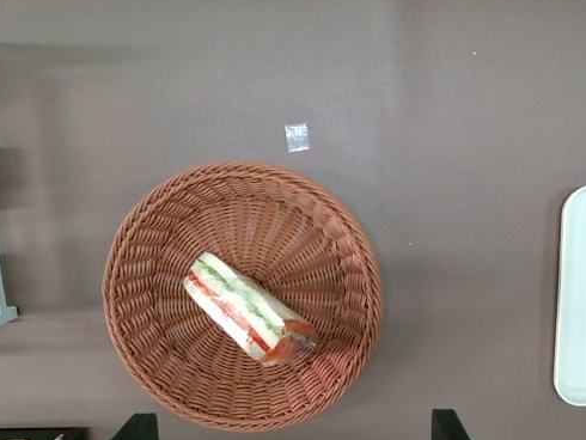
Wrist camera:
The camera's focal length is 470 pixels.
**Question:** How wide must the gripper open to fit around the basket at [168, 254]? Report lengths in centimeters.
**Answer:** 29.5 centimeters

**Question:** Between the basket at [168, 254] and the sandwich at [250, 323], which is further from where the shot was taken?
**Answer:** The basket

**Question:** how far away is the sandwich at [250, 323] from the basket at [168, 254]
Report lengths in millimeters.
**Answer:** 152 millimeters

